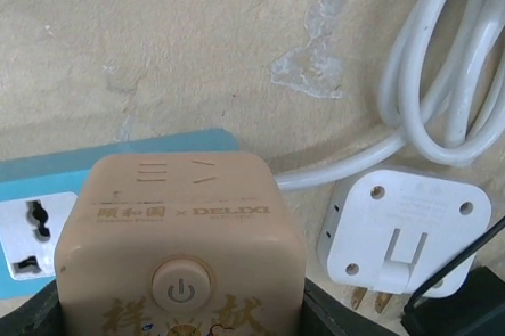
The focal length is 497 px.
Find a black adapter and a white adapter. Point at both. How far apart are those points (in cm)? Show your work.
Black adapter: at (480, 318), depth ≈ 21.5 cm
White adapter: at (404, 226), depth ≈ 20.9 cm
Gap in the image plane ≈ 5.4 cm
Depth gap = 21.5 - 20.9 = 0.6 cm
Straight-line distance = √(gap in the image plane² + depth gap²) = √(5.4² + 0.6²) = 5.4 cm
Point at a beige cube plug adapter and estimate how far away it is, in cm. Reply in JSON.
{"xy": [180, 285], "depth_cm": 10.8}
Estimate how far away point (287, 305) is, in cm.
11.3
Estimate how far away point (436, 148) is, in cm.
18.3
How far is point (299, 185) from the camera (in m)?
0.20
